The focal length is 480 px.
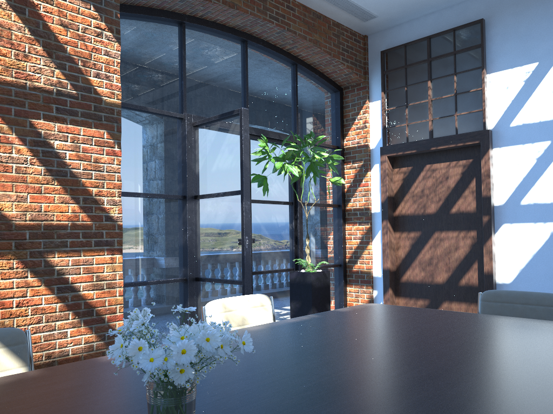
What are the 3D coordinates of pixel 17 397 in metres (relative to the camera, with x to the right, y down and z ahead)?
(-0.78, 0.52, 1.44)

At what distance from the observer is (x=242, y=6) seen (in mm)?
4908

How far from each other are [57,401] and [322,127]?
18.4ft

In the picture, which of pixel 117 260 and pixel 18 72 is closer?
pixel 18 72

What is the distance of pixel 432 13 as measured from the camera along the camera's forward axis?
589cm

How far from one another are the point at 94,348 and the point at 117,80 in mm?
2127

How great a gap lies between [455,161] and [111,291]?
13.7 ft

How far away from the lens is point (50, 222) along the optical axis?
345 cm

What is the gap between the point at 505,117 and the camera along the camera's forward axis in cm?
529

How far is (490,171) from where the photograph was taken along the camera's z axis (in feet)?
17.5

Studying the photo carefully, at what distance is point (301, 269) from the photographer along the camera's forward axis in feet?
19.7

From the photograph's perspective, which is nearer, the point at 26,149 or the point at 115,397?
the point at 115,397

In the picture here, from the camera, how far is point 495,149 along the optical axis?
5.36 meters

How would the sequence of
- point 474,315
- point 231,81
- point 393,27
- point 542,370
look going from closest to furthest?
point 542,370
point 474,315
point 231,81
point 393,27

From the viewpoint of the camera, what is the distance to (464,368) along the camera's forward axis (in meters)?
1.66

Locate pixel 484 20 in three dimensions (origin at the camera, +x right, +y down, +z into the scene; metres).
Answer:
(2.36, -2.34, 5.43)

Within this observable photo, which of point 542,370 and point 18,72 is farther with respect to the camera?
point 18,72

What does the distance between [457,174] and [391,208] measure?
0.94m

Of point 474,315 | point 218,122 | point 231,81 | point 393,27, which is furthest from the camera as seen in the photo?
point 393,27

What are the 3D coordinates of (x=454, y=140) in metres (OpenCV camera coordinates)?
(2.08, -1.00, 5.60)

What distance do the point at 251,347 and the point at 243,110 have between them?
3.48 meters

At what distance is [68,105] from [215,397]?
292cm

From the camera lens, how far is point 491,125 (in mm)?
5394
